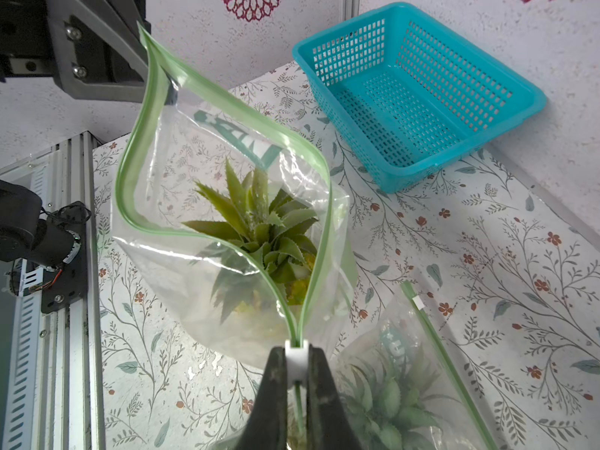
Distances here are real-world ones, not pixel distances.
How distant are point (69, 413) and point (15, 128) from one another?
0.585 m

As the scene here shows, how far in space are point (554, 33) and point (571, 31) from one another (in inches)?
0.74

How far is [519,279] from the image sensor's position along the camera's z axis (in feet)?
1.170

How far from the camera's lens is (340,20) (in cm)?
69.6

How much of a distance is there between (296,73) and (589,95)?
0.523 meters

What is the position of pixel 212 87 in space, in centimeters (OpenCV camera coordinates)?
(-5.6, -8.2, 15.9)

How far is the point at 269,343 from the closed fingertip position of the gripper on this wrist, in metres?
0.076

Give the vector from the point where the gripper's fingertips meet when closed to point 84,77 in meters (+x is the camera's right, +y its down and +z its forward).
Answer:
(-0.146, -0.142, 0.071)

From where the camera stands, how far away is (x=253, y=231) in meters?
0.186

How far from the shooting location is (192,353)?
1.192 ft

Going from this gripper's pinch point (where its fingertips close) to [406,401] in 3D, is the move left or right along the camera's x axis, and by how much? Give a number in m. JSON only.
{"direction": "right", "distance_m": 0.127}

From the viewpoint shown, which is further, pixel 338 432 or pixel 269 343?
pixel 269 343

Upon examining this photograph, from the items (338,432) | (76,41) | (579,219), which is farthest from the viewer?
(579,219)

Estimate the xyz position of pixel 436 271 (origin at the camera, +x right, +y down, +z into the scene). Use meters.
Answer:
(0.201, 0.063, 0.374)

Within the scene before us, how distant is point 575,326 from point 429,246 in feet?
0.614

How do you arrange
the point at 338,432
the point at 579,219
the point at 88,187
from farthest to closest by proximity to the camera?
the point at 88,187
the point at 579,219
the point at 338,432

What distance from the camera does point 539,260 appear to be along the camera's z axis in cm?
36.4

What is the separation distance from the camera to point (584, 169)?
14.86 inches

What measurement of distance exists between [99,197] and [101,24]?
0.482m

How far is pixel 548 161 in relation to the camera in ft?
1.357

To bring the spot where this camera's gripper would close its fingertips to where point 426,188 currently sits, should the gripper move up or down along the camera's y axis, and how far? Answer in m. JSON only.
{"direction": "up", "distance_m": 0.108}

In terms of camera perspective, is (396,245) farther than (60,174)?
No

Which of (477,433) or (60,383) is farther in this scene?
(60,383)

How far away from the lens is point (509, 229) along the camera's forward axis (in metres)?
0.389

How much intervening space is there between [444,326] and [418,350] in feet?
0.160

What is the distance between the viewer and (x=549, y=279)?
0.352 meters

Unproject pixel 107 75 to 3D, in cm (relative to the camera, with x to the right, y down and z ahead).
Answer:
(-13.4, -9.8, 17.2)
